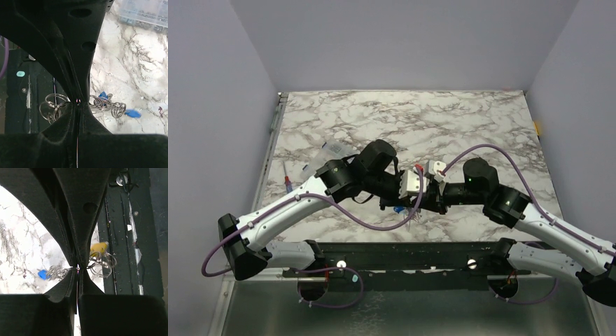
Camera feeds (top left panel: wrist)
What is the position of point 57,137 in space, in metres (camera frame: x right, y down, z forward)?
(-0.012, 0.023, 0.070)

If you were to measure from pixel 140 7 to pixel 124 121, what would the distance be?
12.96 inches

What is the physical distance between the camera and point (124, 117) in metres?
0.357

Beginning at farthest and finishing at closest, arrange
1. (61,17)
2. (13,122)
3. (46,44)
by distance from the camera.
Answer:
(13,122), (46,44), (61,17)

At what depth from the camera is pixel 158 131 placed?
0.337 m

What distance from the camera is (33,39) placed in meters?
0.080

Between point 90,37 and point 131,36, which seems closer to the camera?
point 90,37

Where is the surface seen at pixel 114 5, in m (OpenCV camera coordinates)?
(0.095, -0.245, 0.491)

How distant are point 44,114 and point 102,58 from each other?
203 millimetres

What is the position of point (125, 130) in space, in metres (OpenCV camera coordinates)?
(0.092, 0.103, 0.346)

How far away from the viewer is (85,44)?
0.290 feet

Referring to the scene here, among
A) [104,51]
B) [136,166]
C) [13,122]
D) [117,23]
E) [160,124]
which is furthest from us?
[117,23]

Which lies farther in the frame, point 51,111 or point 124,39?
point 124,39

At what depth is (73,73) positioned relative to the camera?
4.45 inches

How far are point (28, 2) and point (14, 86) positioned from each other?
0.390 meters

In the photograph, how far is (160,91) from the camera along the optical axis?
37.1 cm

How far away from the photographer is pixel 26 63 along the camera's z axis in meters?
0.438

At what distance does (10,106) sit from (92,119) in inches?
13.97

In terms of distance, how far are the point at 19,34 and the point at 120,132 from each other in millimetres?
320

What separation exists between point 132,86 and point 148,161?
0.370 m

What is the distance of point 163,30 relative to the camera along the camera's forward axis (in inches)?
16.68

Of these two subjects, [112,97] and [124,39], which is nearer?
[112,97]

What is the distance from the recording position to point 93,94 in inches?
15.23
